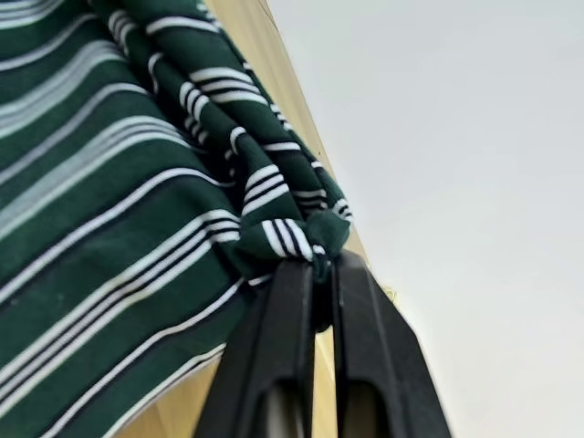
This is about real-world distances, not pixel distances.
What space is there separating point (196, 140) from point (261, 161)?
30 millimetres

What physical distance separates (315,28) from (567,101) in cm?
50.6

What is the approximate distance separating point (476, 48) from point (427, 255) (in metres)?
0.40

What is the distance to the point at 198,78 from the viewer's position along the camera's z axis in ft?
0.33

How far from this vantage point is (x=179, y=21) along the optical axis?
0.10 meters

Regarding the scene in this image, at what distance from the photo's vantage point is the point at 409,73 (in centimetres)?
56.1

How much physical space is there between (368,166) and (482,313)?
38.1 cm

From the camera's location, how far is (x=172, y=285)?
0.317 feet

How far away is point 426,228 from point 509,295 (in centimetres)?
19.8

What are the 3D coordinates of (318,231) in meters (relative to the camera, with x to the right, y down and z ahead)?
(0.007, -0.001, 0.083)

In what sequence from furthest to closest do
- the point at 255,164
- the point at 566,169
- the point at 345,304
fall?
the point at 566,169
the point at 255,164
the point at 345,304

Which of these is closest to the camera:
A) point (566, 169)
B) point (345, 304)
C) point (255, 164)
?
point (345, 304)

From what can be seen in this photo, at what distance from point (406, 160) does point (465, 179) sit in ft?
0.39

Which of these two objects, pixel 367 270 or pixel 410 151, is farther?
pixel 410 151

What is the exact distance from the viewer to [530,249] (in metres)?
0.52

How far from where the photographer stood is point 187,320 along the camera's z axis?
10.0 centimetres

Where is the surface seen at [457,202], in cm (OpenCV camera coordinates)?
(32.6, -6.4, 56.0)

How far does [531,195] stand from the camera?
51.6cm

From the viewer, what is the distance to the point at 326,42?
1.984ft

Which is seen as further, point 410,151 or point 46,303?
point 410,151

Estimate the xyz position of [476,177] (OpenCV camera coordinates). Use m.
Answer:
(0.354, -0.111, 0.544)

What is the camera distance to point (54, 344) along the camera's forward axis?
10.0cm
